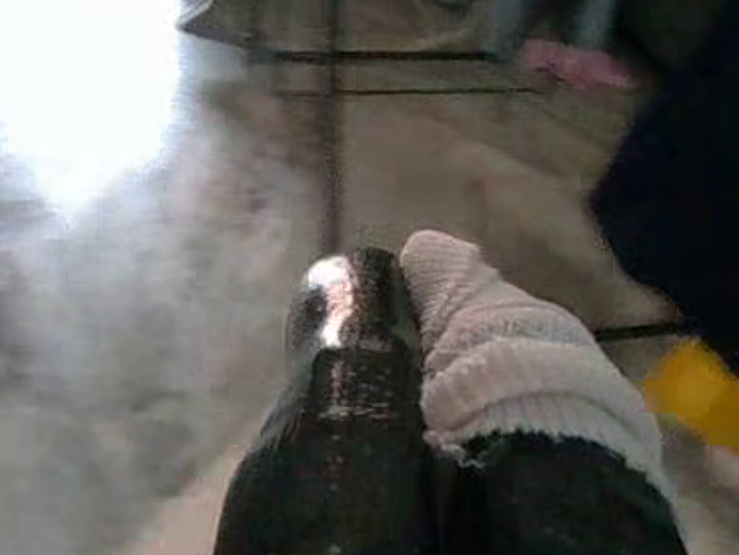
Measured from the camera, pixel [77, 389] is 96.0 centimeters away.
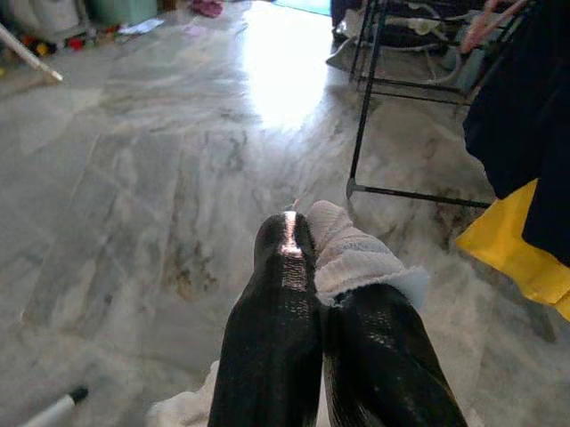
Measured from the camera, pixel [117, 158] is 121.5 centimeters away.
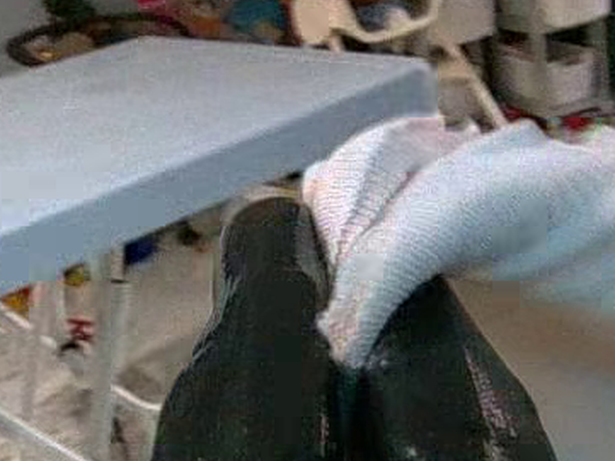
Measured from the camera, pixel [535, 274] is 7.5 centimeters away.
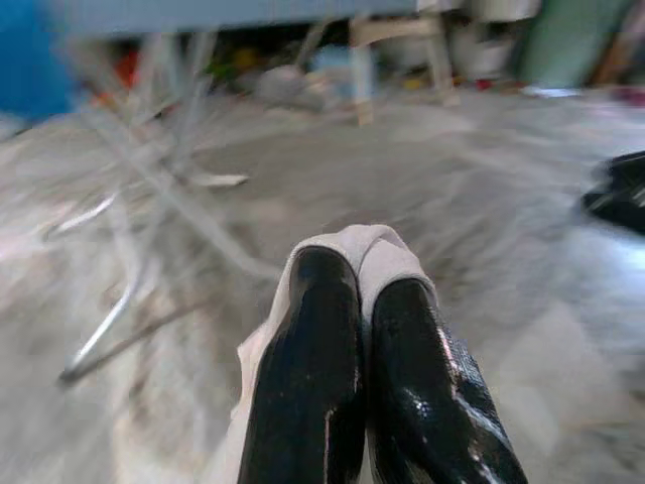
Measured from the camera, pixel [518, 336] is 98.1 centimeters away.
